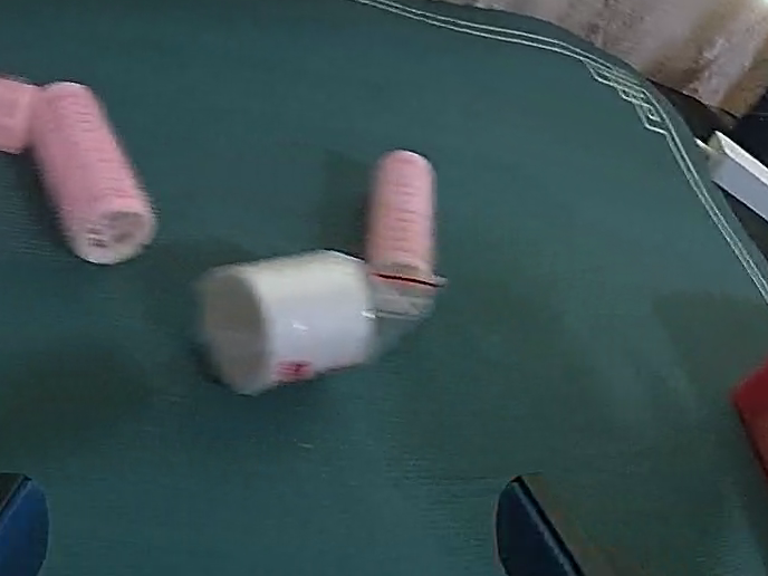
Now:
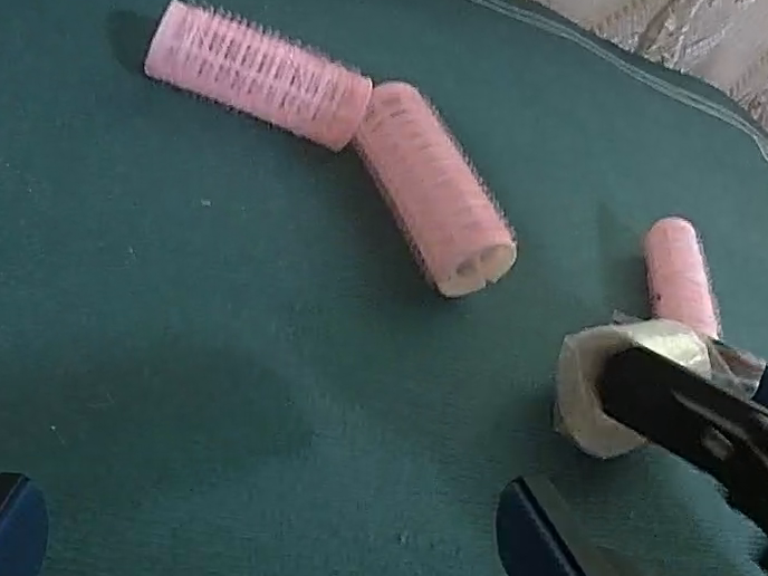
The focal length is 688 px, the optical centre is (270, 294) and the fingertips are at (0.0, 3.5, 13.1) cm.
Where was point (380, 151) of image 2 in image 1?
[43, 147]
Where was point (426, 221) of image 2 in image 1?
[68, 201]
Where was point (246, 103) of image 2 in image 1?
out of view
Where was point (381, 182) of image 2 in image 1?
[44, 174]
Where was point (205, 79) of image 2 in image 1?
out of view
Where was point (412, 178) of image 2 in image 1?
[56, 166]
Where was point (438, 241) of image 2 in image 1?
[76, 217]
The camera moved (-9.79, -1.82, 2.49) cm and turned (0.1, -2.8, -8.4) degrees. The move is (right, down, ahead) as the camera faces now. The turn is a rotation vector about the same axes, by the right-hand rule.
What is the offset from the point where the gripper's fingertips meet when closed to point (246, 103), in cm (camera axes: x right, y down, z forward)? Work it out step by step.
Match in image 1: out of view, so can't triangulate
Depth by eye ~ 21.4 cm
Right of the camera ~ -0.8 cm
Down from the camera ~ -6.1 cm
Offset = (right, down, depth) - fingertips = (-0.8, -6.1, 21.4) - (0.0, 3.5, 13.1) = (-0.8, -9.6, 8.3) cm
Between the fingers? no
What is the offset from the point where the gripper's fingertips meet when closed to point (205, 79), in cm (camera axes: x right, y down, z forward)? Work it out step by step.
Match in image 1: out of view, so can't triangulate
Depth by eye ~ 21.0 cm
Right of the camera ~ -2.0 cm
Down from the camera ~ -6.8 cm
Offset = (right, down, depth) - fingertips = (-2.0, -6.8, 21.0) - (0.0, 3.5, 13.1) = (-2.0, -10.3, 7.9) cm
Between the fingers? no
